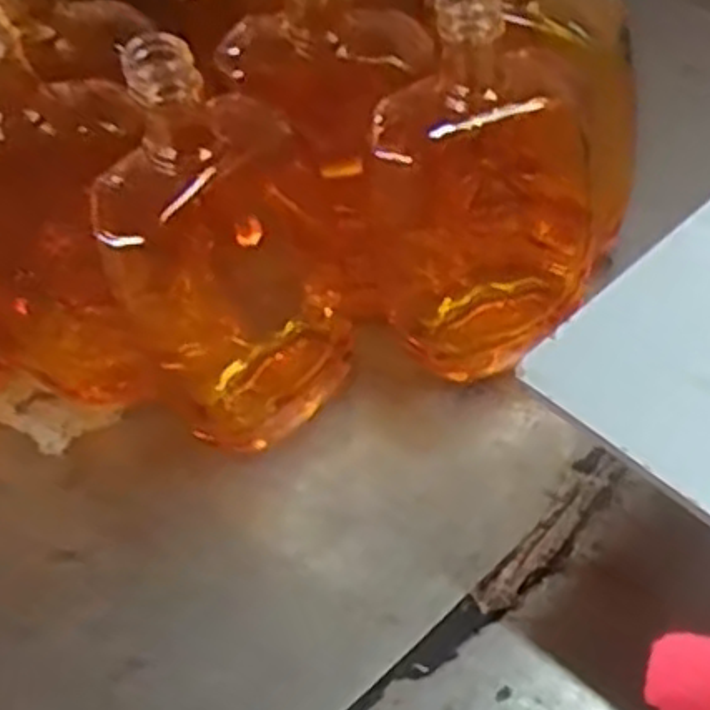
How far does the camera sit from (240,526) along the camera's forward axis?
0.497m

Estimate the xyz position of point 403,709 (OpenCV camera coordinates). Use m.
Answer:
(0.020, 0.155, 0.411)

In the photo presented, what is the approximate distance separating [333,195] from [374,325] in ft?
0.225

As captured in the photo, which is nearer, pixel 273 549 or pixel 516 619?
pixel 516 619

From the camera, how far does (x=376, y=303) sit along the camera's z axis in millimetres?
532

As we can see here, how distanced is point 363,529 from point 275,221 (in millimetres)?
161

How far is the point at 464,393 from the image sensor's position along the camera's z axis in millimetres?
520

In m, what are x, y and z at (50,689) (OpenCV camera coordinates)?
(-0.136, 0.153, 0.455)

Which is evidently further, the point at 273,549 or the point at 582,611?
the point at 273,549

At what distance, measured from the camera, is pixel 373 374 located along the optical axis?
531mm

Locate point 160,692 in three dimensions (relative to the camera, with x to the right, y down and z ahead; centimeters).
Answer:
(-8.7, 15.3, 44.3)

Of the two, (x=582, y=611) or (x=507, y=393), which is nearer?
(x=582, y=611)

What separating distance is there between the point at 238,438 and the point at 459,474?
0.115m

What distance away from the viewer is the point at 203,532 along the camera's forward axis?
50.3 cm

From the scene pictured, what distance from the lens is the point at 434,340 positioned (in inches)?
20.77

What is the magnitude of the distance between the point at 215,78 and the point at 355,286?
11.7 cm

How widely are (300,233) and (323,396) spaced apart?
0.275 ft

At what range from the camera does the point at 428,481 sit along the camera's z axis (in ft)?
1.635

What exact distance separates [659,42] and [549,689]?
1.481ft

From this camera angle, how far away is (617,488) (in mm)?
462

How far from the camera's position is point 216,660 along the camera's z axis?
0.449m
